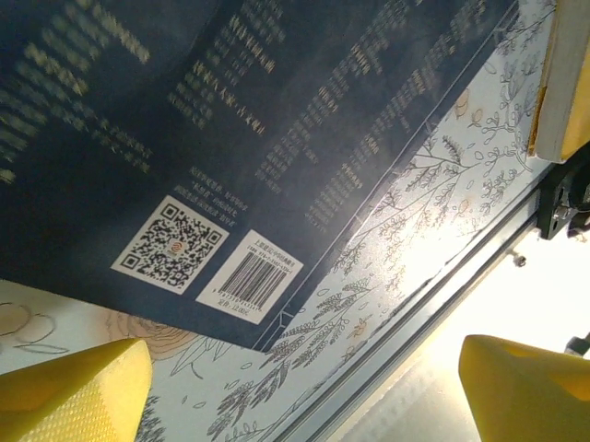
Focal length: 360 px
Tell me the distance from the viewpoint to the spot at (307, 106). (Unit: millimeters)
110

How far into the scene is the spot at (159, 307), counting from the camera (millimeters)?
109

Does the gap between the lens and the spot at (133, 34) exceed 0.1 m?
No.

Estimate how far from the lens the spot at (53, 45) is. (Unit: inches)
2.8

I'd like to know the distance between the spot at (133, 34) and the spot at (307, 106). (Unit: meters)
0.051

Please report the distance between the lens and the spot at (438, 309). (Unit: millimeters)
261

